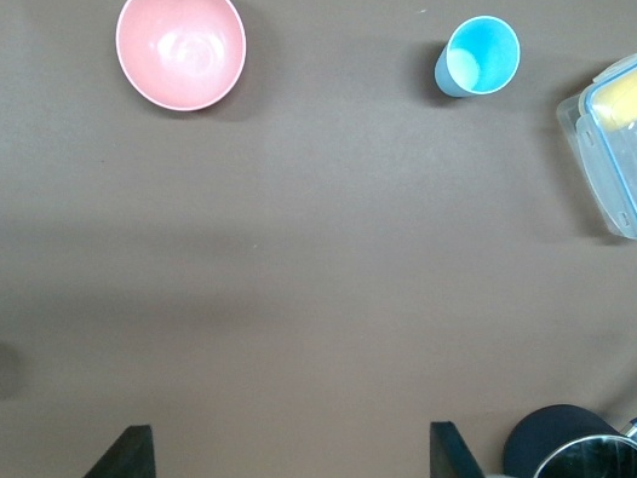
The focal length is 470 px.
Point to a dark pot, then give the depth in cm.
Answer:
(583,467), 57.1 cm

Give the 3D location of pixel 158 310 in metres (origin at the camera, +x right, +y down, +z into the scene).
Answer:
(-0.201, 0.090, 0.586)

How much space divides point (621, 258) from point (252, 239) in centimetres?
47.2

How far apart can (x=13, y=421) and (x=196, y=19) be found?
0.552 metres

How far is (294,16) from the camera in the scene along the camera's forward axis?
0.546 metres

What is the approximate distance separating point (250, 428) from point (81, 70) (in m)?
0.485

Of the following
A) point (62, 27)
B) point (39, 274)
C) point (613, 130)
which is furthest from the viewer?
point (39, 274)

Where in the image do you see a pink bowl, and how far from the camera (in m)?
[179, 42], 0.533 m

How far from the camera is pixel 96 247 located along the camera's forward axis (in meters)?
0.574

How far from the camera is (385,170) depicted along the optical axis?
1.873ft

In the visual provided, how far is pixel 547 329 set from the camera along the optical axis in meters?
0.602

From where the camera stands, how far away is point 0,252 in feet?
1.876

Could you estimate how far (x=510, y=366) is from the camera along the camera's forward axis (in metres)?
0.608

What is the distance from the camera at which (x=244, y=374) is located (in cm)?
60.0

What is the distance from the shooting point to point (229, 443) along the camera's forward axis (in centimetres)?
61.2

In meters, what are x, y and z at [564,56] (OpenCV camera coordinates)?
(0.294, -0.218, 0.559)

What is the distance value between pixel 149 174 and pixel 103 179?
5.5 centimetres

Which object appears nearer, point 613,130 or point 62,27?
point 613,130

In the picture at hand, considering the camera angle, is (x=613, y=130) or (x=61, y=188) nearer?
(x=613, y=130)
